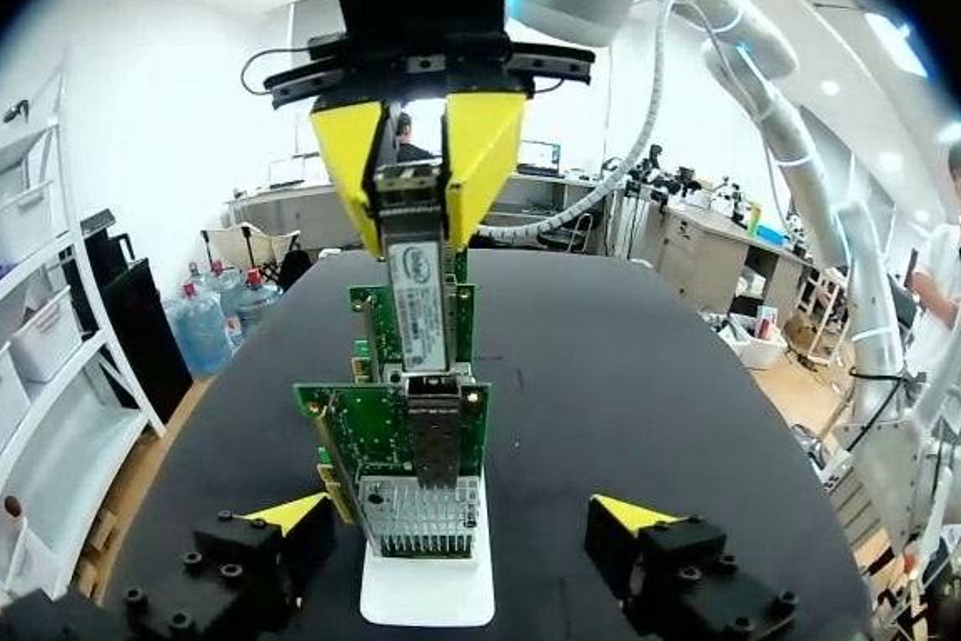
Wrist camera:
Does the width of the white label at [414, 262] exceed 3 centimeters?
no
How far from the camera would you say the white stand at [421, 593] is?
From where the picture was taken, the white stand at [421, 593] is about 18 centimeters away.
